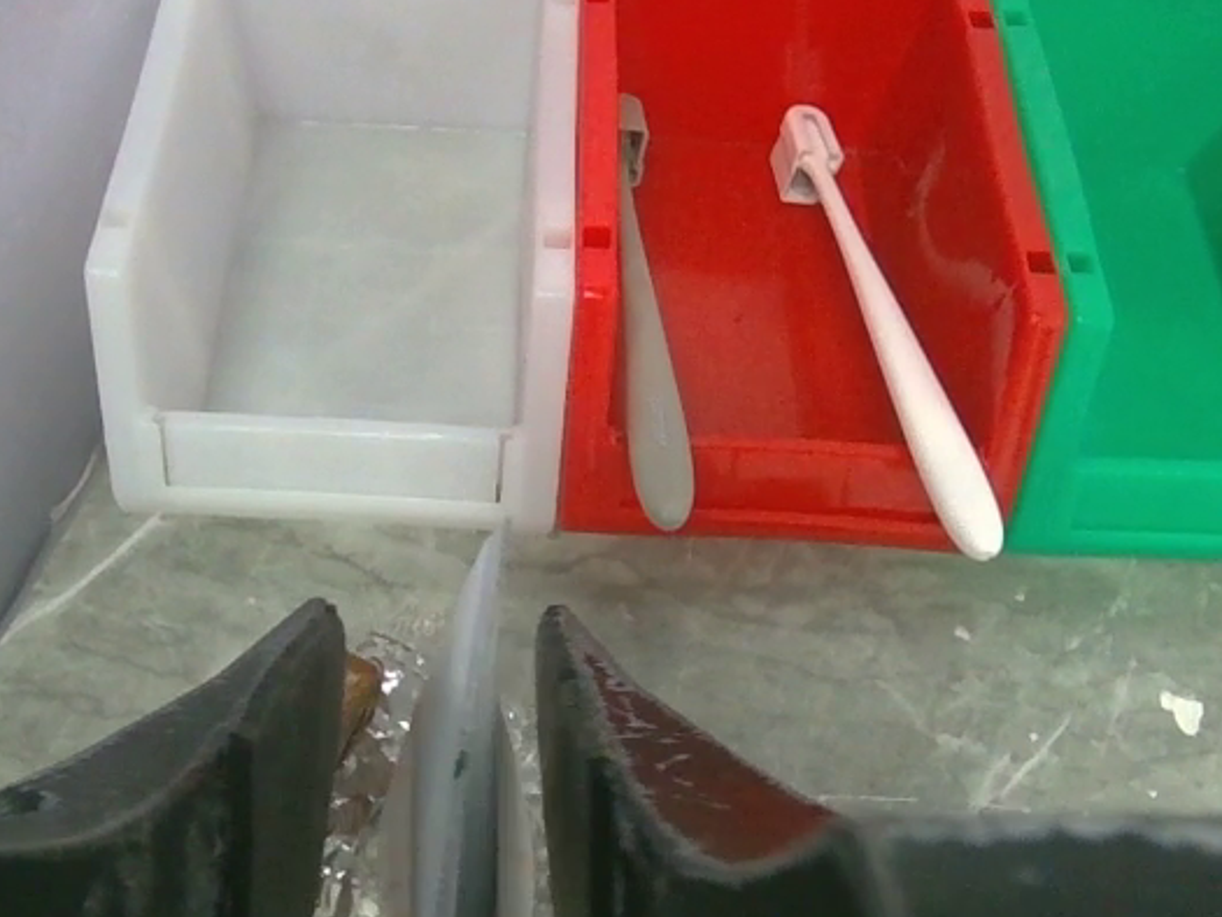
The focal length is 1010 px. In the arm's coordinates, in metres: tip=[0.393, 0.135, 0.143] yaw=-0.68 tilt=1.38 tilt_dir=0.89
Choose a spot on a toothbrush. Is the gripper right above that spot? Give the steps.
Toothbrush: pixel (806, 154)
Going straight down, the gripper lands at: (452, 811)
Error right in the picture: about 0.115 m
Error up in the picture: about 0.208 m
Picture right, in the arm's axes = (cos(yaw), sin(yaw)) = (cos(-0.68), sin(-0.68)) = (0.778, -0.629)
Picture up, in the arm's axes = (-sin(yaw), cos(yaw)) = (0.629, 0.778)
Move = error right * picture right + error up * picture up = 0.115 * (0.778, -0.629) + 0.208 * (0.629, 0.778) = (0.220, 0.089) m
New position = tip + move = (0.393, 0.135) + (0.220, 0.089) = (0.613, 0.224) m
Length of the move = sqrt(0.220^2 + 0.089^2) = 0.237 m
Lined up (within 0.02 m)? 0.237 >= 0.02, so no
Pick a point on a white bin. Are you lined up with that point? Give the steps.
White bin: pixel (327, 268)
Going straight down, the gripper lands at: (452, 811)
Error right in the picture: about -0.046 m
Error up in the picture: about 0.176 m
Picture right, in the arm's axes = (cos(yaw), sin(yaw)) = (cos(-0.68), sin(-0.68)) = (0.778, -0.629)
Picture up, in the arm's axes = (-sin(yaw), cos(yaw)) = (0.629, 0.778)
Move = error right * picture right + error up * picture up = -0.046 * (0.778, -0.629) + 0.176 * (0.629, 0.778) = (0.075, 0.166) m
New position = tip + move = (0.393, 0.135) + (0.075, 0.166) = (0.468, 0.301) m
Length of the move = sqrt(0.075^2 + 0.166^2) = 0.182 m
Lined up (within 0.02 m)? 0.182 >= 0.02, so no
